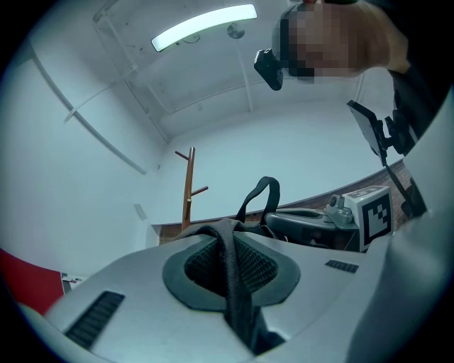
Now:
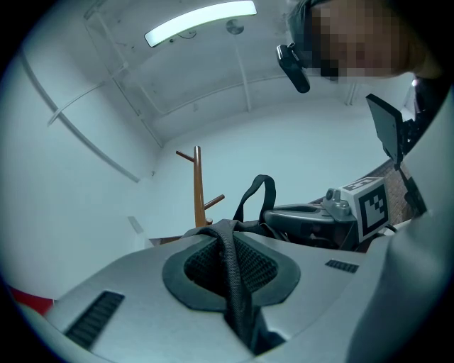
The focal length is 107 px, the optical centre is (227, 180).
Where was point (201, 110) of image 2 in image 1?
[205, 109]
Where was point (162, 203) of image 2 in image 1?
[165, 193]
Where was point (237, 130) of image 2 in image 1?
[238, 130]
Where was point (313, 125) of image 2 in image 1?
[311, 128]
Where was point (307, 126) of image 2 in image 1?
[305, 129]
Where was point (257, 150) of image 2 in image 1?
[252, 151]
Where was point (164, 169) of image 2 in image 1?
[169, 164]
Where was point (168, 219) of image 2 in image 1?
[169, 208]
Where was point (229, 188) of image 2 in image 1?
[224, 184]
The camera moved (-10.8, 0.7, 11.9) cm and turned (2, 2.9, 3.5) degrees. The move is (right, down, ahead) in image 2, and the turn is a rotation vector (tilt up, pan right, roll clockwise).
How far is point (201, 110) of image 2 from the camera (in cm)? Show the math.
Same point in image 1: (205, 109)
Lens distortion: too large to triangulate
Depth by eye ≈ 150.2 cm
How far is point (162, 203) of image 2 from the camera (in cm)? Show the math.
Same point in image 1: (165, 193)
Lens distortion: too large to triangulate
Depth by eye ≈ 114.4 cm
